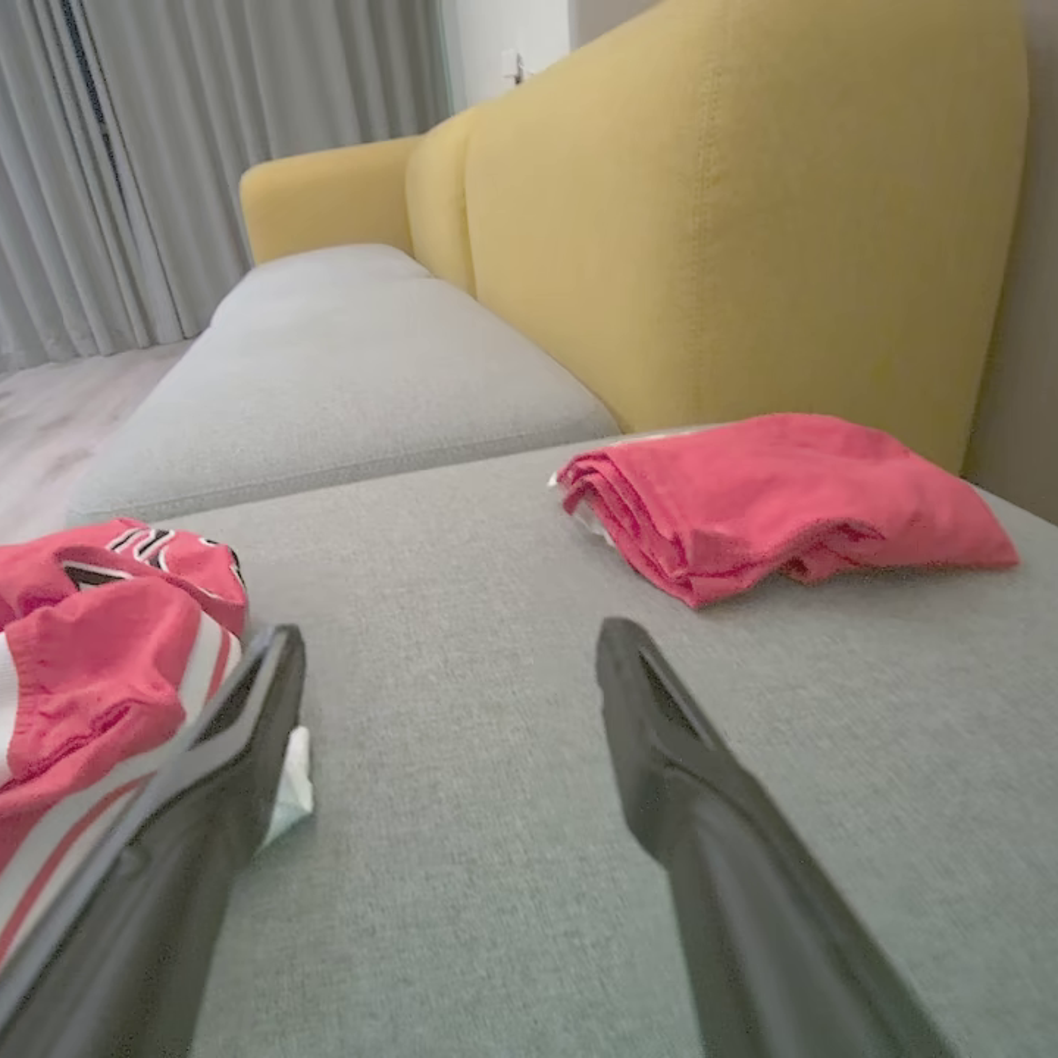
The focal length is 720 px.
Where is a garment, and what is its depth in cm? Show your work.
Position in the image: (801, 497)
Opposite edges: (603, 528), (961, 481)
Size in the image = √((961 − 603)² + (528 − 481)²) = 361 px
Real size ≈ 15.9 cm
Distance from the camera = focal length × real size ÷ size in the image = 720 × 15.9 ÷ 361 = 31.7 cm
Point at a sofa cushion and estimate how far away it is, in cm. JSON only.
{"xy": [351, 379], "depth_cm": 77.4}
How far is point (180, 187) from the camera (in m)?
3.229
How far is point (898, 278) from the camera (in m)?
0.581
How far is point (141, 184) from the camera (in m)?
3.198
